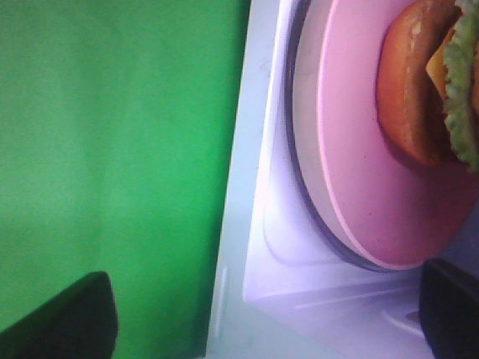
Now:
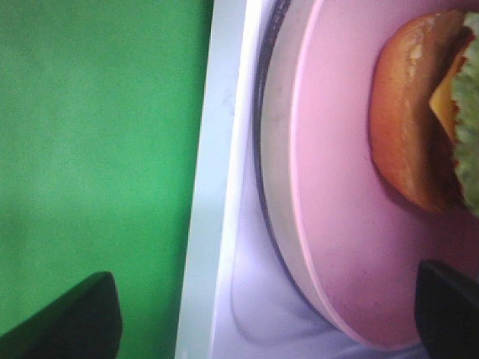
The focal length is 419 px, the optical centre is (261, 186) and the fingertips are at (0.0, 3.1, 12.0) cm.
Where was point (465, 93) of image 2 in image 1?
[453, 58]
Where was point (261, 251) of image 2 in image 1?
[287, 190]
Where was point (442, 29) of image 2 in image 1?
[438, 10]
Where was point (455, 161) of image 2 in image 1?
[445, 113]
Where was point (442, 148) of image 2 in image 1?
[435, 107]
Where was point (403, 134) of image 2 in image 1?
[404, 95]
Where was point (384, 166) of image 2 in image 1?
[388, 124]
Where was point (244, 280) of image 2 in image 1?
[273, 212]
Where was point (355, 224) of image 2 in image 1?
[363, 172]
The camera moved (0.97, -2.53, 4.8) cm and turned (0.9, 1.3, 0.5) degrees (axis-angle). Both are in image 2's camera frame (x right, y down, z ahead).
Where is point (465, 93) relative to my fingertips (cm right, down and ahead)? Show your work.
Same point in image 1: (453, 58)
Lens distortion: small
With the camera's turn undone = (453, 58) rotated by (-0.9, -1.3, -0.5) degrees = (440, 65)
Shift in y = 65 − 93 = -28 px
Pixels from centre = 65 − 186 = -121 px
Depth = (focal length × move down − pixels from centre × move ahead) / shift = (419 × (-2.53) − (-121) × 4.8) / (-28) = (-1060.07 − (-580.8)) / (-28) = -479.27 / (-28) = 17.1 cm
Right of the camera ≈ 8.2 cm
Down from the camera ≈ -3.7 cm
Offset = (right, down, depth) − fingertips = (8.2, -3.7, 17.1) − (0.0, 3.1, 12.0) = (8.2, -6.8, 5.1) cm
Would closing now pinch that exact spot? no
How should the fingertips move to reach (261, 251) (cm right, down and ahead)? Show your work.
Same point in image 1: (287, 190)
Lens distortion: small
With the camera's turn undone = (287, 190) rotated by (-0.9, -1.3, -0.5) degrees = (278, 196)
Shift in y = 196 − 251 = -55 px
Pixels from centre = 196 − 186 = 10 px
Depth = (focal length × move down − pixels from centre × move ahead) / shift = (419 × (-2.53) − 10 × 4.8) / (-55) = (-1060.07 − 48) / (-55) = -1108.07 / (-55) = 20.1 cm
Right of the camera = (x − centre x) × depth / focal length = (261 − 261) × 20.1 / 419 = 0.0 cm
Down from the camera = (y − centre y) × depth / focal length = (251 − 186) × 20.1 / 419 = 3.1 cm
Offset = (right, down, depth) − fingertips = (0.0, 3.1, 20.1) − (0.0, 3.1, 12.0) = (0.0, 0.0, 8.1) cm
Would closing now pinch that exact spot? no
